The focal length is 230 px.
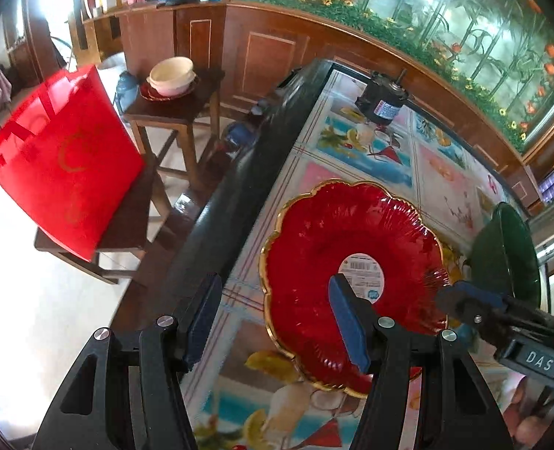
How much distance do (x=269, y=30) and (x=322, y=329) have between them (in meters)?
1.127

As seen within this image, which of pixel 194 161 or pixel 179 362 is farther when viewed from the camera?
pixel 194 161

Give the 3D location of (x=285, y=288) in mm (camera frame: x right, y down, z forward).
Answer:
(5, 40, 137)

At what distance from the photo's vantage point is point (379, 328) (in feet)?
0.235

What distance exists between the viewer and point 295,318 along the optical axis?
13.3cm

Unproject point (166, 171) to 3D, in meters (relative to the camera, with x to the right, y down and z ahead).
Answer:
(-0.436, -0.214, 0.814)

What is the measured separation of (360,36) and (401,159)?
82.5cm

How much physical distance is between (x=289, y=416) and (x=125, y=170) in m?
0.472

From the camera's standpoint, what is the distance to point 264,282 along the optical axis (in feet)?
0.421

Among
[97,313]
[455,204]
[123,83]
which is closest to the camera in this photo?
[455,204]

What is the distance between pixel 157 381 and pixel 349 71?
0.455 metres

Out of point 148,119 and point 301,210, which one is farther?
point 148,119

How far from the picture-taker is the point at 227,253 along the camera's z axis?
0.157m

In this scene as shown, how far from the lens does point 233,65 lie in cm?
96.2

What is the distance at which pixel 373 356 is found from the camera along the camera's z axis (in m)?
0.063

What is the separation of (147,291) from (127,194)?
39.0cm

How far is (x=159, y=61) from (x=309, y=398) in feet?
4.436

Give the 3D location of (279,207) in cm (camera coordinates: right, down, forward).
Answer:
(0.2, -1.4, 18.2)

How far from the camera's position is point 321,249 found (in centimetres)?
16.7

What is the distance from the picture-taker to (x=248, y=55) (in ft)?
2.924

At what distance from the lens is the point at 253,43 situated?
82.7cm

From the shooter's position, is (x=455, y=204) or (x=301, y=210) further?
(x=455, y=204)

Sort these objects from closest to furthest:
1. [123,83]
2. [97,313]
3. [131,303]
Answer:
1. [131,303]
2. [97,313]
3. [123,83]
